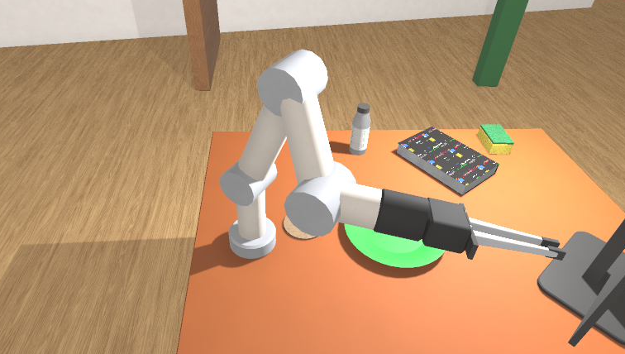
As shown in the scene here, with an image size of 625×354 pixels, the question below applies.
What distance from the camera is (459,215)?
48.3 cm

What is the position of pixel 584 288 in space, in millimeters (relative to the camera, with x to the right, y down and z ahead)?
(492, 202, 719)

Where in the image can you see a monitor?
(588, 282)

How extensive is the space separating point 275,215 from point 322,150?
0.376 meters

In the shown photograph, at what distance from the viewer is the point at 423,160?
975 millimetres

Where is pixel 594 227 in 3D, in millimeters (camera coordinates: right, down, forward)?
(612, 109, 859)

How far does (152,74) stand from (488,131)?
229.7 cm

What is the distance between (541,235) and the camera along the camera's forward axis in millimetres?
832

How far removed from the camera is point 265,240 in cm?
74.1

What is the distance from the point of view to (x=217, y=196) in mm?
878

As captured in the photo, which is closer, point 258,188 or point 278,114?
point 278,114

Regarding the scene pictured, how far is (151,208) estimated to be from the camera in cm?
172.8

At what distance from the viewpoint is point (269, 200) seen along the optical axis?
0.876m

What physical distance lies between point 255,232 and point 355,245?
0.620ft

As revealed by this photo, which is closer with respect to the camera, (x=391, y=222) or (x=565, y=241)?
(x=391, y=222)

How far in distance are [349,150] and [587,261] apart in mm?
564

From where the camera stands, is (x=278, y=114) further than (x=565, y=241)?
No

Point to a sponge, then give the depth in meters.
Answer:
(495, 139), 1.043 meters

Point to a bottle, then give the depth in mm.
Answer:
(360, 130), 976 mm

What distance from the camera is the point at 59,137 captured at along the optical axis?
2.093m

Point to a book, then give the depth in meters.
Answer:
(447, 160), 0.973 meters
